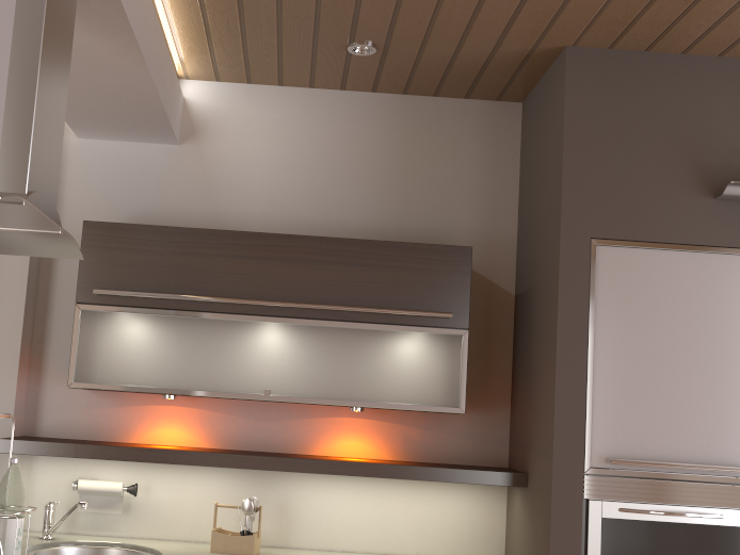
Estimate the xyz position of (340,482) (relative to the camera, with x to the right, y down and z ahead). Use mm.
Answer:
(-112, 777, 3577)

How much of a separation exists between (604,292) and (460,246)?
21.2 inches

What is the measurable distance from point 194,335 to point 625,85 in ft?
5.57

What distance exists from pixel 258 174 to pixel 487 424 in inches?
51.9

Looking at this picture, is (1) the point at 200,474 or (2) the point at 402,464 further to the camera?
(1) the point at 200,474

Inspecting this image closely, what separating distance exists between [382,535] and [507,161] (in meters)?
1.54

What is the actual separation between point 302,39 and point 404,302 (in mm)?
984

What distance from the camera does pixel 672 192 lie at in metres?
3.21

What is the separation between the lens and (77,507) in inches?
127

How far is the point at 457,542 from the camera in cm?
359

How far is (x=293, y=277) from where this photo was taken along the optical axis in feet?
11.0

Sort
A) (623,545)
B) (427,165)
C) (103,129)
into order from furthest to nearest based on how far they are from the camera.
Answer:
1. (427,165)
2. (103,129)
3. (623,545)

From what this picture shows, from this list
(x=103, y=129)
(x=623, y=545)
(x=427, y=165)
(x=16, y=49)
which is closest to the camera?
(x=16, y=49)

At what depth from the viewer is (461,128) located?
3.81 meters

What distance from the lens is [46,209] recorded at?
2032 millimetres

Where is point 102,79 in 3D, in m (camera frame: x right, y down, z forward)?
(-0.85, -0.63, 2.97)

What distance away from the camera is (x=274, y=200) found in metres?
3.70

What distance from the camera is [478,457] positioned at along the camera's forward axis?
364 cm

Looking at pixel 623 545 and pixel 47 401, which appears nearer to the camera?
pixel 623 545

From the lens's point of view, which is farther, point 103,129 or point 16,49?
point 103,129

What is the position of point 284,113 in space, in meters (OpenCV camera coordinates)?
(-0.34, -0.65, 3.75)

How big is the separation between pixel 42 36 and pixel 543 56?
1.92 metres

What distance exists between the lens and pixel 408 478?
10.8 feet
